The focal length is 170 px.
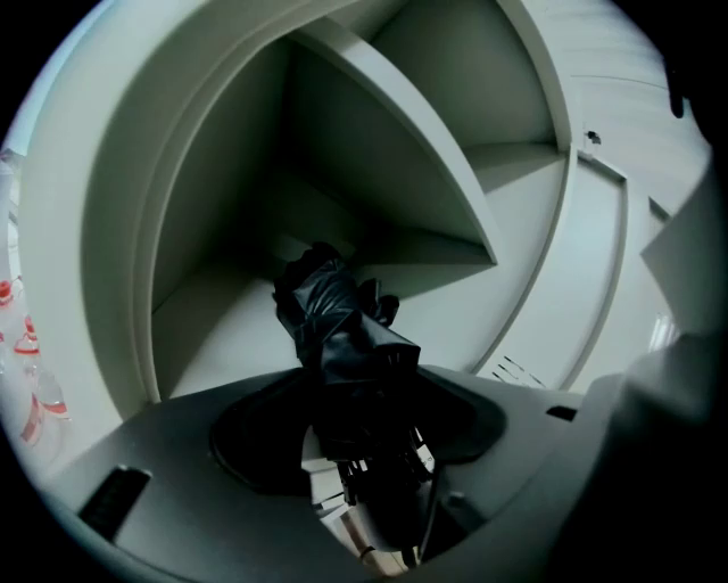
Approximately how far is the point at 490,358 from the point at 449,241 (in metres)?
0.176

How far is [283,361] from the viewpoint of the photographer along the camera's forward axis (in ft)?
0.450

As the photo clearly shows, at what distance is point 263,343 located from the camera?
14.1 cm

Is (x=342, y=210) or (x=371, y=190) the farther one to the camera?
(x=342, y=210)

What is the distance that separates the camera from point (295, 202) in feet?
1.116

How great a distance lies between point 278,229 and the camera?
1.148ft

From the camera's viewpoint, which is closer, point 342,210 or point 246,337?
point 246,337

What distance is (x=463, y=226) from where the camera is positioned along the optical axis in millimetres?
180

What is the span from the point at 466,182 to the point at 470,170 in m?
0.011

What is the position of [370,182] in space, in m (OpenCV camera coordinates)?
(0.010, -0.151, 0.222)

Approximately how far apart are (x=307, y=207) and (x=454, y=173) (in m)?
0.338

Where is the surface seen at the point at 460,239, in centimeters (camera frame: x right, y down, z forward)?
(14.2, -7.2, 22.7)

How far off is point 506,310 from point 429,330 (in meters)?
0.104

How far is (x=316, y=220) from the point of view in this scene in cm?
38.2

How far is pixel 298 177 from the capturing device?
31.6 cm

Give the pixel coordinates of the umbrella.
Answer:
(331, 331)

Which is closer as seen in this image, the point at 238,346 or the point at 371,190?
the point at 238,346

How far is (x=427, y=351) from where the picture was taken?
0.222m
